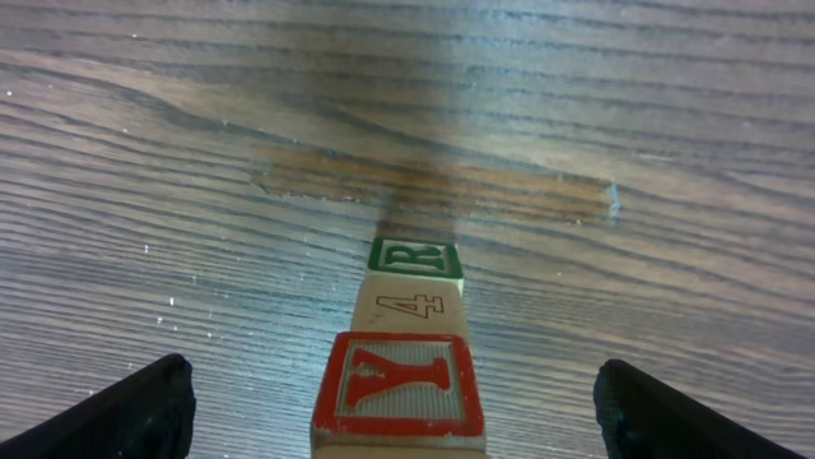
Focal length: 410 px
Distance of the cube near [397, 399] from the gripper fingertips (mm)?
20
